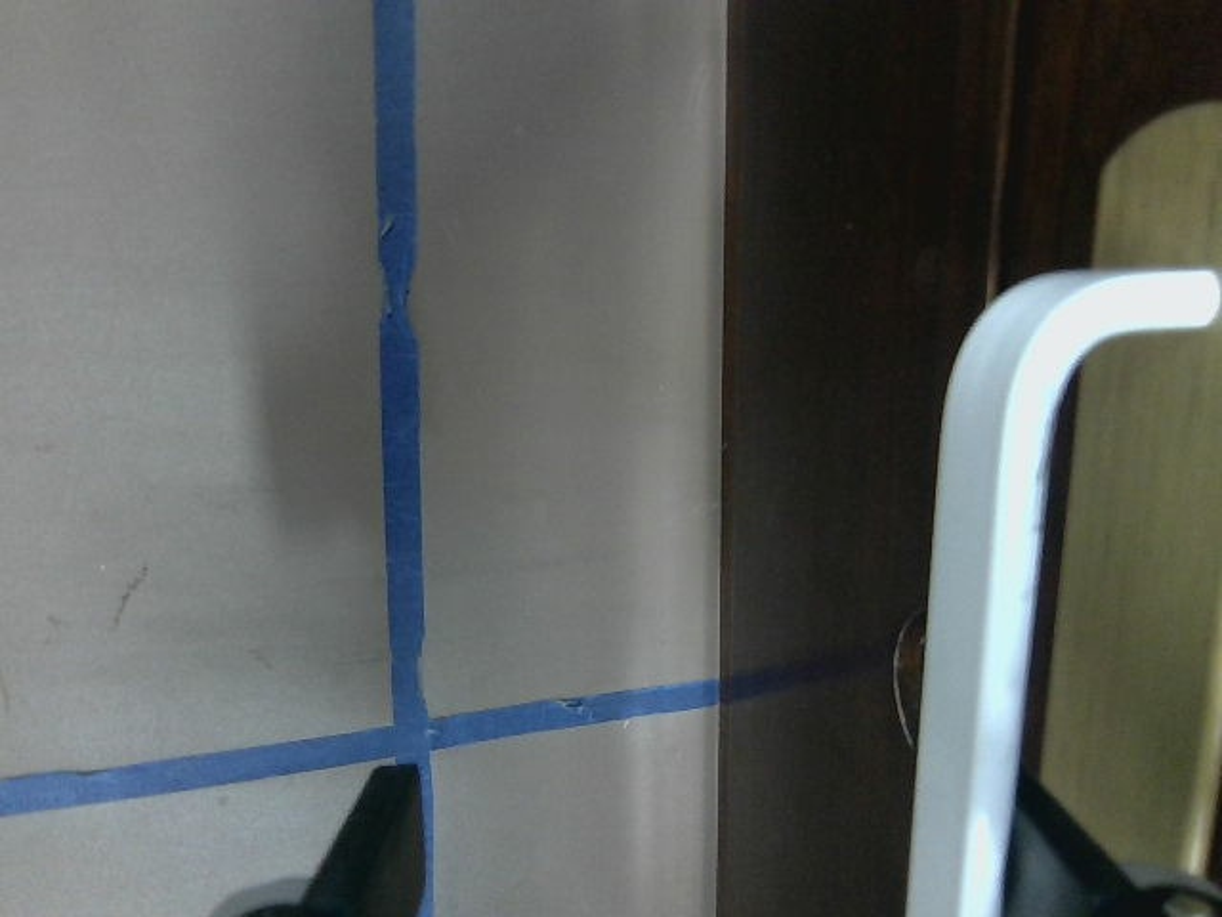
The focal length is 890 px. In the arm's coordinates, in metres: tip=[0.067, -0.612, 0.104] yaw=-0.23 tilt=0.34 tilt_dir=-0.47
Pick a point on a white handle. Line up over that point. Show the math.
White handle: at (1020, 354)
Spot straight below the gripper: (536, 584)
Error right in the picture ~ 0.036 m
Error up in the picture ~ 0.077 m
Picture right, in the arm's axes = (cos(yaw), sin(yaw)) = (cos(-0.23), sin(-0.23)) = (0.974, -0.228)
Picture up, in the arm's axes = (-sin(yaw), cos(yaw)) = (0.228, 0.974)
Move = error right * picture right + error up * picture up = 0.036 * (0.974, -0.228) + 0.077 * (0.228, 0.974) = (0.053, 0.067) m
New position = tip + move = (0.067, -0.612) + (0.053, 0.067) = (0.120, -0.545) m
Distance to move = sqrt(0.053**2 + 0.067**2) = 0.085 m
Lined up before the move (within 0.02 m)? 0.085 >= 0.02, so no
